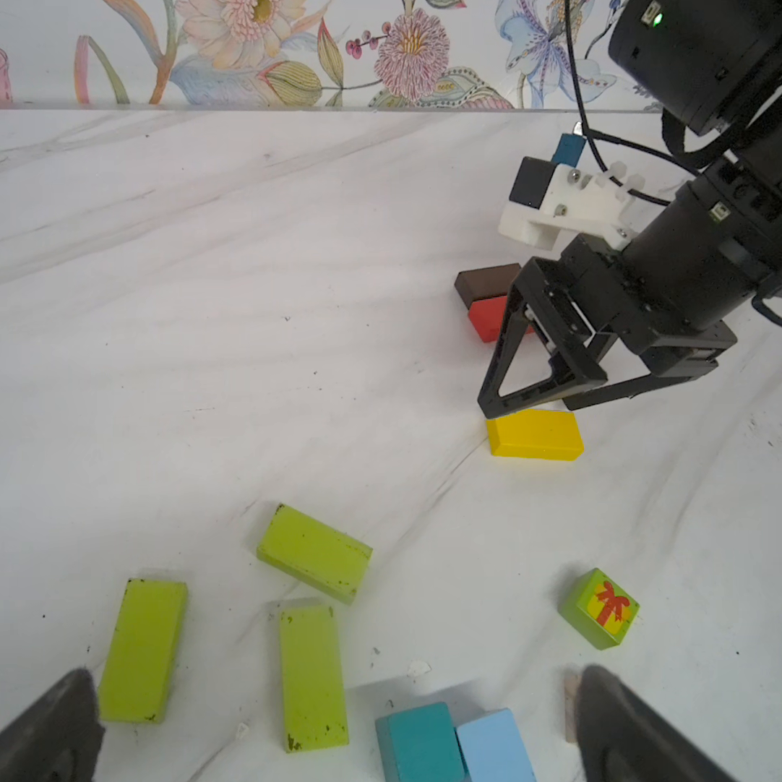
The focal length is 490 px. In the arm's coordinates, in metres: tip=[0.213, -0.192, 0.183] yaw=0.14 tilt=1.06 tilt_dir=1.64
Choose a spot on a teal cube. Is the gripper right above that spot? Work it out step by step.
Teal cube: pixel (419, 748)
Where the gripper would land: (289, 739)
Error right in the picture ~ 0.058 m
Error up in the picture ~ -0.004 m
Picture right, in the arm's axes = (cos(yaw), sin(yaw)) = (cos(0.14), sin(0.14)) = (0.990, 0.140)
Picture up, in the arm's axes = (-sin(yaw), cos(yaw)) = (-0.140, 0.990)
Move = error right * picture right + error up * picture up = 0.058 * (0.990, 0.140) + (-0.004) * (-0.140, 0.990) = (0.058, 0.004) m
New position = tip + move = (0.213, -0.192) + (0.058, 0.004) = (0.271, -0.188) m
Distance to move = sqrt(0.058**2 + 0.004**2) = 0.058 m
Lined up (within 0.02 m)? 0.058 >= 0.02, so no
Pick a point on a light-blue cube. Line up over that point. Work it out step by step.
Light-blue cube: pixel (491, 755)
Where the gripper would land: (289, 739)
Error right in the picture ~ 0.091 m
Error up in the picture ~ -0.007 m
Picture right, in the arm's axes = (cos(yaw), sin(yaw)) = (cos(0.14), sin(0.14)) = (0.990, 0.140)
Picture up, in the arm's axes = (-sin(yaw), cos(yaw)) = (-0.140, 0.990)
Move = error right * picture right + error up * picture up = 0.091 * (0.990, 0.140) + (-0.007) * (-0.140, 0.990) = (0.091, 0.006) m
New position = tip + move = (0.213, -0.192) + (0.091, 0.006) = (0.304, -0.186) m
Distance to move = sqrt(0.091**2 + 0.006**2) = 0.091 m
Lined up before moving (within 0.02 m)? 0.091 >= 0.02, so no
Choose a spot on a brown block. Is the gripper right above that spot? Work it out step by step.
Brown block: pixel (488, 282)
Where the gripper would land: (289, 739)
Error right in the picture ~ 0.151 m
Error up in the picture ~ 0.304 m
Picture right, in the arm's axes = (cos(yaw), sin(yaw)) = (cos(0.14), sin(0.14)) = (0.990, 0.140)
Picture up, in the arm's axes = (-sin(yaw), cos(yaw)) = (-0.140, 0.990)
Move = error right * picture right + error up * picture up = 0.151 * (0.990, 0.140) + 0.304 * (-0.140, 0.990) = (0.107, 0.322) m
New position = tip + move = (0.213, -0.192) + (0.107, 0.322) = (0.320, 0.130) m
Distance to move = sqrt(0.107**2 + 0.322**2) = 0.339 m
Lined up (within 0.02 m)? 0.339 >= 0.02, so no
